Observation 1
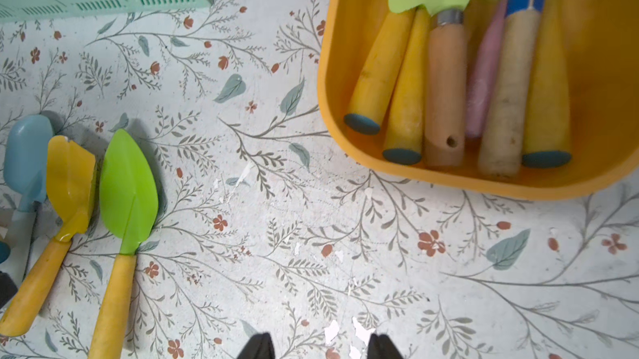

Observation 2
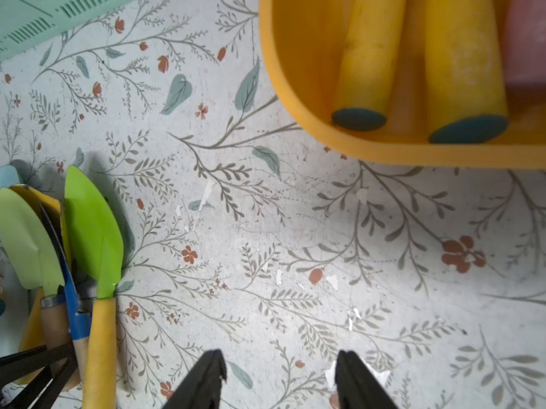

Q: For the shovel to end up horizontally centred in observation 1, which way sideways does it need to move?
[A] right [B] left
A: [A]
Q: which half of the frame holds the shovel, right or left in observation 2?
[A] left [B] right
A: [A]
